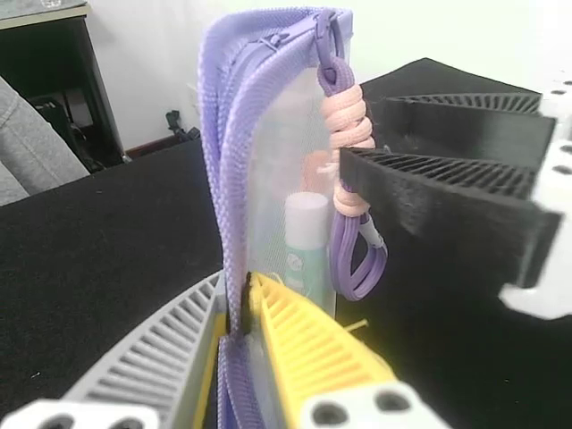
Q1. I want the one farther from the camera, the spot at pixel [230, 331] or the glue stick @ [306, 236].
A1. The glue stick @ [306, 236].

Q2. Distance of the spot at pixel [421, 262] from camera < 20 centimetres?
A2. No.

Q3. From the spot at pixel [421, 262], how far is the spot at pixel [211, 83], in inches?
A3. 11 inches.

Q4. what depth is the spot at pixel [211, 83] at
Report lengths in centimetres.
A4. 11 centimetres.

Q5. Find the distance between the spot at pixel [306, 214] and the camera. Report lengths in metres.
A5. 0.15 metres.

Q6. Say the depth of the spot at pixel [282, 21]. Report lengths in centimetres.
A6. 13 centimetres.

